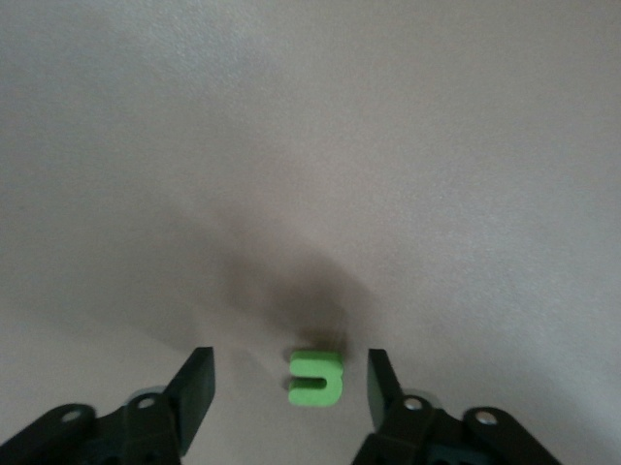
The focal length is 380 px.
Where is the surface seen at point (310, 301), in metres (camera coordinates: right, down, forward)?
(-0.002, 0.029, 0.168)

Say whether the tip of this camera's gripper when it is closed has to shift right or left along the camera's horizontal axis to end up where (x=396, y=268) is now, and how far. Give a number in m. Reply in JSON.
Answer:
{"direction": "right", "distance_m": 0.047}

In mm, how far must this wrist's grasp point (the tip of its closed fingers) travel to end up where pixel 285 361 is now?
10

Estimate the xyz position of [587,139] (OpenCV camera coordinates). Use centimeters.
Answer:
(11.3, -4.0, 15.4)

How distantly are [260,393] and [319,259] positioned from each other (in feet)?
0.232

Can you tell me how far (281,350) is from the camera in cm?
17.2

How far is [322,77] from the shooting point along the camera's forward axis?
0.150m

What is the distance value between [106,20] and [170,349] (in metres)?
0.140

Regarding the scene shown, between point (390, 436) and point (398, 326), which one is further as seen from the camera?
point (398, 326)

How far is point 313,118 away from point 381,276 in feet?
0.240

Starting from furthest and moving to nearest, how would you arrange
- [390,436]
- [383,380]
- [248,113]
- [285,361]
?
1. [285,361]
2. [248,113]
3. [383,380]
4. [390,436]

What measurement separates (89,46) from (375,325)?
0.166m

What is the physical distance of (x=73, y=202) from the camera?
0.160m

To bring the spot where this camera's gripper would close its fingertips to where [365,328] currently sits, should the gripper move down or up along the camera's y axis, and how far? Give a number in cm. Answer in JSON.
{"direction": "up", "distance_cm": 2.1}

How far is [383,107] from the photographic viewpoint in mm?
152

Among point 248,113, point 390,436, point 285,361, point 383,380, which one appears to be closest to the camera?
point 390,436

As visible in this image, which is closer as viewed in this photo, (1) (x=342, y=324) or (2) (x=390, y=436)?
(2) (x=390, y=436)

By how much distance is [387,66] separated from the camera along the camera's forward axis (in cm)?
14.9

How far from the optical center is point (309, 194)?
159 mm

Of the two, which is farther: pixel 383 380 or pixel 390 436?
pixel 383 380

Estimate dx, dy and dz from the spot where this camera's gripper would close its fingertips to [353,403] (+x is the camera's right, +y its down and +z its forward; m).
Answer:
(0.029, 0.017, 0.012)

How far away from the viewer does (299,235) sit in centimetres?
16.2

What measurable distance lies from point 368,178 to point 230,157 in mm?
58

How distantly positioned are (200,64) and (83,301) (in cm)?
11.6

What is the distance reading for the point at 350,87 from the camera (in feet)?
0.495

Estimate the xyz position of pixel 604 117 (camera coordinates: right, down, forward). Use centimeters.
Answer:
(11.9, -4.9, 15.3)

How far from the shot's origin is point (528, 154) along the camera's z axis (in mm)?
155
